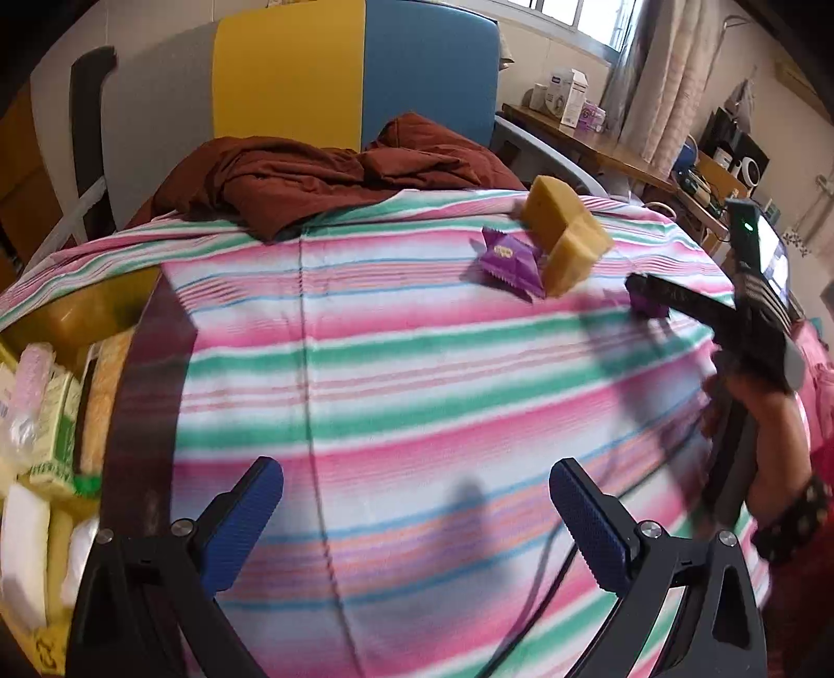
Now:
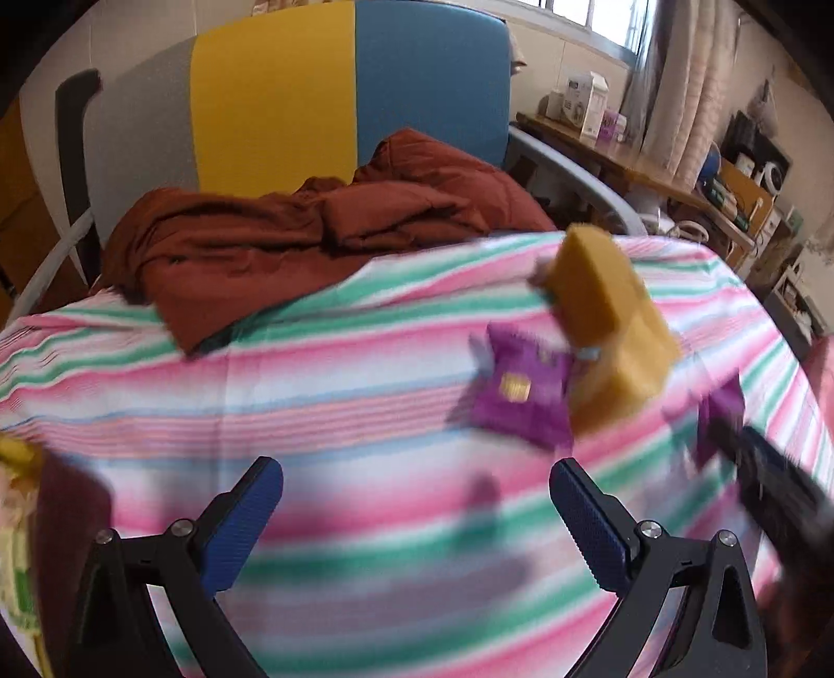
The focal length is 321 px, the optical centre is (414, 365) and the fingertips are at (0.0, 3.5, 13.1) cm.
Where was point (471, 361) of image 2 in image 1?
[472, 250]
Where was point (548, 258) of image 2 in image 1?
[522, 200]
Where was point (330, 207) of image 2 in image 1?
[370, 157]
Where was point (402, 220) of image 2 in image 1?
[421, 169]
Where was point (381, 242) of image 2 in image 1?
[408, 181]
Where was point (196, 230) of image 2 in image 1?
[274, 161]
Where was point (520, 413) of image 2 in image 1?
[507, 267]
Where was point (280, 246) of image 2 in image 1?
[334, 180]
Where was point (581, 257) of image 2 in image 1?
[544, 194]
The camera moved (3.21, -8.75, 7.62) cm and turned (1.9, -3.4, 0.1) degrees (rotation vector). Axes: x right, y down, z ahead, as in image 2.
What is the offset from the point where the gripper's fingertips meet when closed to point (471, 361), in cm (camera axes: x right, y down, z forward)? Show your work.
Same point in image 1: (472, 250)
Lens distortion: too large to triangulate
Depth ≈ 18.3 cm
Right of the camera = (x - centre x) · depth / focal length = (471 - 414) · 18.3 / 321 = 3.2 cm
Down from the camera = (y - centre y) · depth / focal length = (361 - 365) · 18.3 / 321 = -0.2 cm
Offset = (right, down, depth) - fingertips = (3.2, -0.2, 18.3) - (0.0, 3.5, 13.1) = (3.2, -3.7, 5.2) cm
Would closing now pinch that exact spot? no
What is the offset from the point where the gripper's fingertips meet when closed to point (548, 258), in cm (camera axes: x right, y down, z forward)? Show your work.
Same point in image 1: (522, 200)
Lens distortion: too large to triangulate
Depth ≈ 22.9 cm
Right of the camera ≈ 10.6 cm
Down from the camera ≈ -8.5 cm
Offset = (right, down, depth) - fingertips = (10.6, -8.5, 22.9) - (0.0, 3.5, 13.1) = (10.6, -12.0, 9.8) cm
Would closing now pinch that exact spot? no
